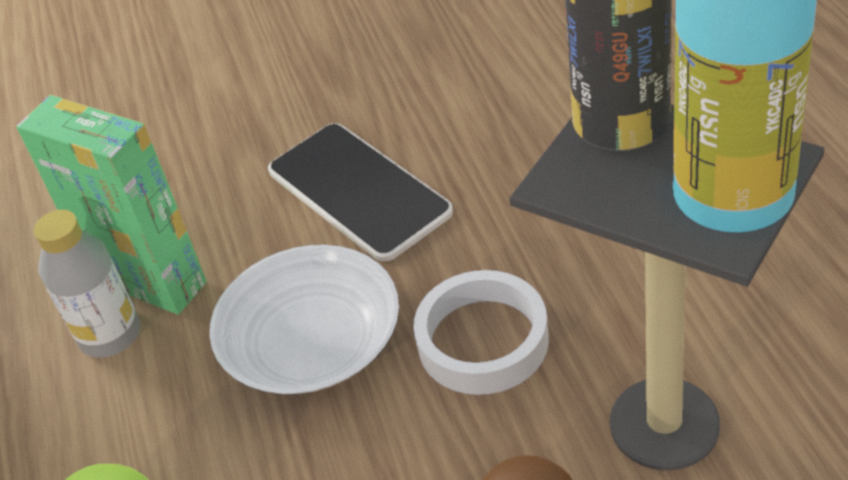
The bowl — depth (inches)?

36.3

Which object lies further away from the lens, the roll of tape or the phone?

phone

Hey, how wide's the bowl (inches)?

5.4

Compute the depth of the bottle at x=85, y=286 in camera coordinates. Use inches.

34.4

Estimate the bottle at x=85, y=286's real width, not how big it looks in the image. Use inches.

1.9

